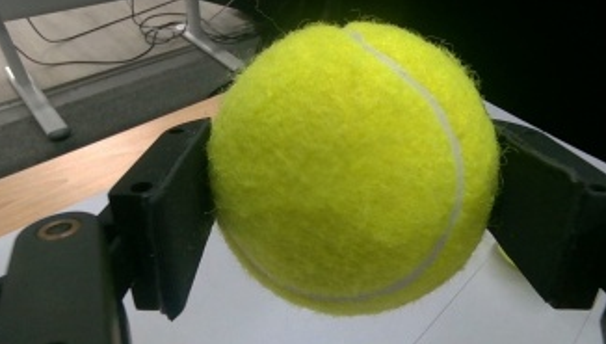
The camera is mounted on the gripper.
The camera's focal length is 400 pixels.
> Pick the nearer of point 90,8 and point 60,138.
point 60,138
> Pick the nearer of point 186,92 and point 214,296.
point 214,296
> Pick the nearer of point 495,339 and point 39,328.
point 39,328
> Please tell me the depth of point 144,49 as seen from the camera.
198 centimetres
